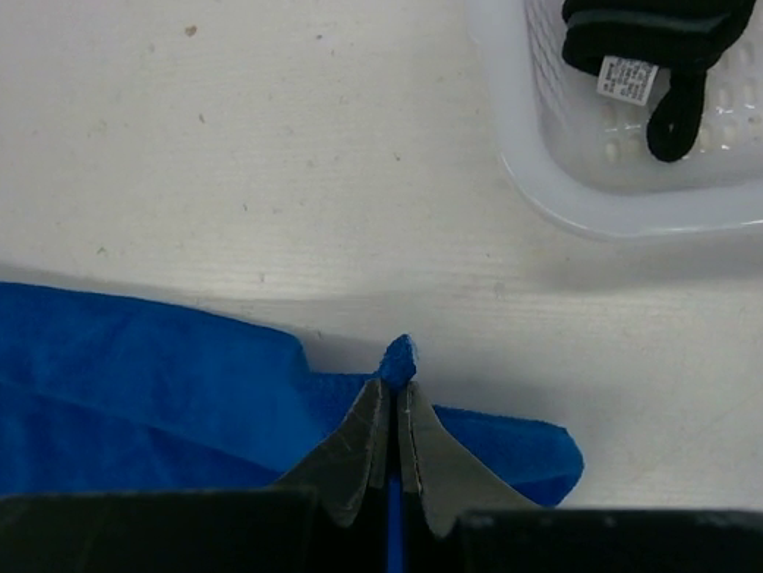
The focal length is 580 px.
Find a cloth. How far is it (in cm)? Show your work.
Pixel: (672, 16)
Edges: (564, 8), (716, 64)
Size in the image = √((716 − 564)² + (64 − 8)²) = 162 px
Physical size ≈ 6.0 cm
Distance from the camera = focal length × physical size ÷ size in the image = 580 × 6.0 ÷ 162 = 21.5 cm
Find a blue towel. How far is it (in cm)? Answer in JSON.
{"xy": [54, 390], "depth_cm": 28.1}
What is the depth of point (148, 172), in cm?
30.3
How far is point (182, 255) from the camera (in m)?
0.298
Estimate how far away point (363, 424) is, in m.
0.109
